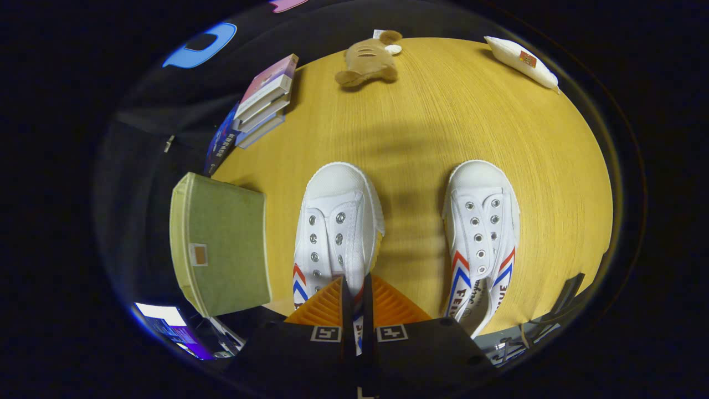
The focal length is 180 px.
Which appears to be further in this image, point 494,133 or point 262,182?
point 262,182

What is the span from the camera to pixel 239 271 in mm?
254

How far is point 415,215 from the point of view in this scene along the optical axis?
22.2 cm

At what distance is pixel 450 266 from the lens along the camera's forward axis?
0.194m

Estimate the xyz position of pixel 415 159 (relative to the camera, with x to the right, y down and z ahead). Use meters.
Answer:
(0.076, -0.073, 0.232)

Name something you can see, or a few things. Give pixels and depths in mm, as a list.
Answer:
- green fabric storage box [221, 244]: 231 mm
- round wooden table [443, 116]: 220 mm

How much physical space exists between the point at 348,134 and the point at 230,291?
37.5 centimetres

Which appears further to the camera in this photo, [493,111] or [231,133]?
[231,133]

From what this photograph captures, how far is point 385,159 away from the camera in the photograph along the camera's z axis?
0.821ft

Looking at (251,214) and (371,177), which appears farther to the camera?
(251,214)

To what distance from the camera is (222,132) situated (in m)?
0.398

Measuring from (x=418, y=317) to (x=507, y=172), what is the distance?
22.1 centimetres

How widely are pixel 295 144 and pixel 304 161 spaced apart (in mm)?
61

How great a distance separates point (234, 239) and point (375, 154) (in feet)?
0.940

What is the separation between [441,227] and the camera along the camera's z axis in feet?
0.675

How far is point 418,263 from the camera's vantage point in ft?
0.693

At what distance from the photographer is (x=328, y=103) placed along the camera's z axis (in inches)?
12.50

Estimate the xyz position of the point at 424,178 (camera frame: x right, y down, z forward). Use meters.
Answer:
(0.084, -0.042, 0.224)
